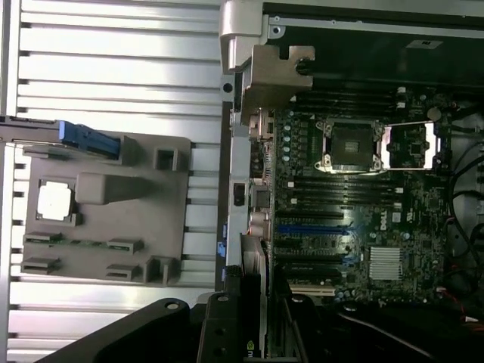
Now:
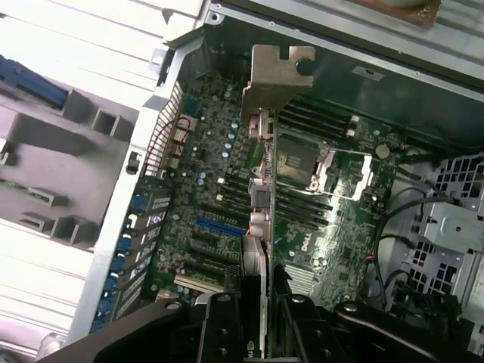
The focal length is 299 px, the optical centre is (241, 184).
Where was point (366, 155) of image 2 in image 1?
[427, 123]
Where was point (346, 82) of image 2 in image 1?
[398, 58]
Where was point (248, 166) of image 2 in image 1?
[310, 163]
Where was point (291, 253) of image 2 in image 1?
[372, 235]
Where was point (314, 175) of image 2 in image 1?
[375, 155]
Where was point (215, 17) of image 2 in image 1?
[276, 30]
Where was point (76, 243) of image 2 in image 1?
[168, 282]
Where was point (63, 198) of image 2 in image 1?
[139, 243]
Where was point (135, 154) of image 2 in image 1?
[242, 185]
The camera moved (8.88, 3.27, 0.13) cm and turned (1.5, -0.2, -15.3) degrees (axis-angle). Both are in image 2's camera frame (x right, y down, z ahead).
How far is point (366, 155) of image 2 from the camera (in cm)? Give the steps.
Same point in image 1: (427, 123)
Lens distortion: small
Corrected for the turn = (427, 123) rotated by (-1.5, 0.2, 15.3) degrees = (436, 182)
Shift in x = 436 - 366 = 70 px
Pixels from centre = 436 - 241 = 195 px
Depth = (focal length × move right - pixels from centre × move ahead) / shift = (299 × 8.88 - 195 × 0.13) / 70 = (2655.12 - 25.35) / 70 = 2629.77 / 70 = 37.6 cm
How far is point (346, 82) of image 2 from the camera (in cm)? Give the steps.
Same point in image 1: (398, 58)
Lens distortion: small
Corrected for the turn = (398, 58) rotated by (-1.5, 0.2, 15.3) degrees = (424, 112)
Shift in x = 424 - 346 = 78 px
Pixels from centre = 424 - 241 = 183 px
Depth = (focal length × move right - pixels from centre × move ahead) / shift = (299 × 8.88 - 183 × 0.13) / 78 = (2655.12 - 23.79) / 78 = 2631.33 / 78 = 33.7 cm
